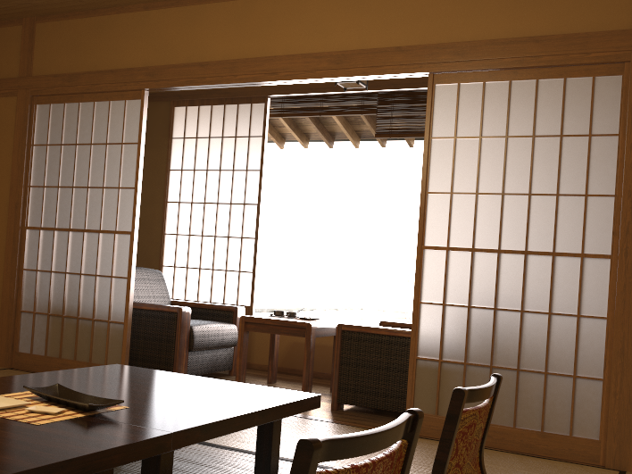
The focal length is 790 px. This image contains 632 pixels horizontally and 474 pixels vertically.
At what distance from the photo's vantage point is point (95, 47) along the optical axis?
5.31 meters

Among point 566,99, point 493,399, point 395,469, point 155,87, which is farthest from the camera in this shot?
point 566,99

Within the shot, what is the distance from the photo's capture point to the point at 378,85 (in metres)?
6.23

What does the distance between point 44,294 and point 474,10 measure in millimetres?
6088

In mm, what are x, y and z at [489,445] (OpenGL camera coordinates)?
(879, -1061, -4057)

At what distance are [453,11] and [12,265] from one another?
11.2 feet

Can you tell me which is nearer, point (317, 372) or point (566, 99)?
point (317, 372)

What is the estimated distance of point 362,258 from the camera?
12732 millimetres

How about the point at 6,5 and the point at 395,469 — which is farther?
the point at 6,5

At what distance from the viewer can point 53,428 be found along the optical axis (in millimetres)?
2065

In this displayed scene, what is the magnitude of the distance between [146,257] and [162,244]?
0.68ft

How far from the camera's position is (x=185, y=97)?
699 cm

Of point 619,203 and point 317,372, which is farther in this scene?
point 317,372

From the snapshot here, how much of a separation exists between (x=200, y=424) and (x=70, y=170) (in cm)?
723

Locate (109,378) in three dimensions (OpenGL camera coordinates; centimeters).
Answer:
(-80, -55, -300)

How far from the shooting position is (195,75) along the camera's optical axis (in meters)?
4.92

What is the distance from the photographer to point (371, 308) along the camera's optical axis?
11900 mm

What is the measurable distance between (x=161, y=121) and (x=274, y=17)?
2644mm

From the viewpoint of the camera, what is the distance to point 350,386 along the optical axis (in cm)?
474

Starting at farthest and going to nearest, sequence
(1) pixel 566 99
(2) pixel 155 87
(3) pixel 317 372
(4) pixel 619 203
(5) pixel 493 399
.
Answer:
(1) pixel 566 99, (3) pixel 317 372, (2) pixel 155 87, (4) pixel 619 203, (5) pixel 493 399

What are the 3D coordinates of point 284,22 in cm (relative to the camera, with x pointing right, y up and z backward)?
(-19, 127, -471)

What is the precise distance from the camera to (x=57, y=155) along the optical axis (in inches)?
356

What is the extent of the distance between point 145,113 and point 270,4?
1.09 meters
